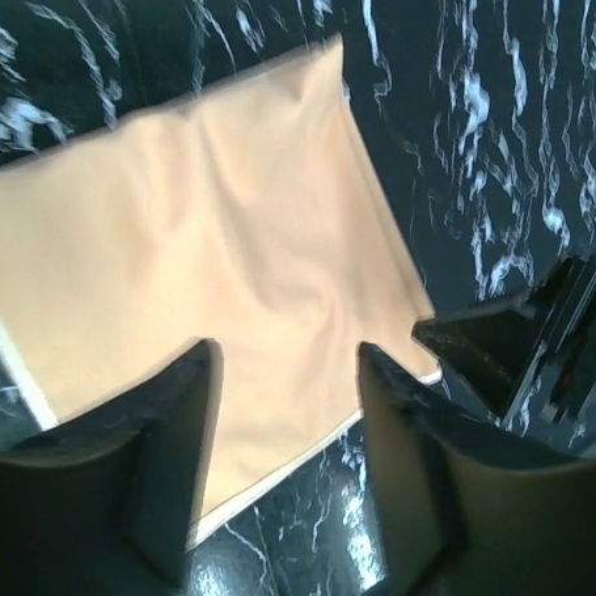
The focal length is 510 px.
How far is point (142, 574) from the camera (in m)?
0.077
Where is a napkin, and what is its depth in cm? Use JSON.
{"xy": [187, 242], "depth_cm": 29.6}
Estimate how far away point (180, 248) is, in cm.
29.5
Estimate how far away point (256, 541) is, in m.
0.347
